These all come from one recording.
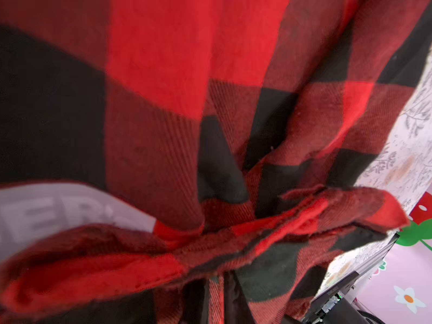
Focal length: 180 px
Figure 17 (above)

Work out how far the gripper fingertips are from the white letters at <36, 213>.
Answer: Around 7.7 cm
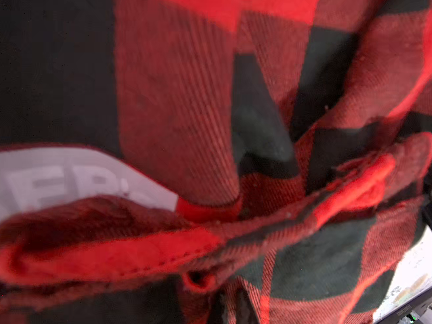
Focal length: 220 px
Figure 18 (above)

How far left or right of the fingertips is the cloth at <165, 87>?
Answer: Left: 1.6 cm
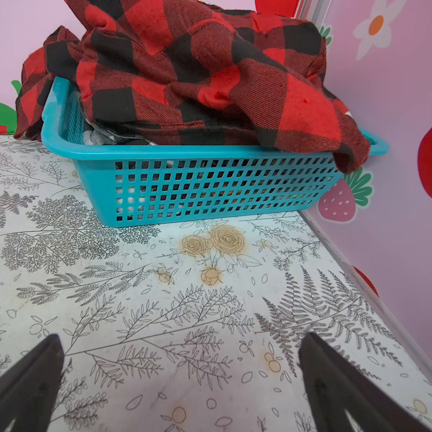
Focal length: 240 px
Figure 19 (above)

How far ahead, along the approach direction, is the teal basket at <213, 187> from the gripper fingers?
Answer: Around 17.0 cm
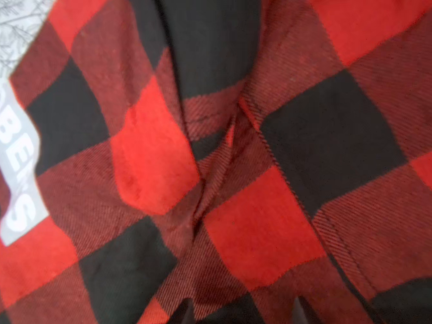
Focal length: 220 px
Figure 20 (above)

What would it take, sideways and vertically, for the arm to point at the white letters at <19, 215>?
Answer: Left: 11.5 cm; up: 2.5 cm
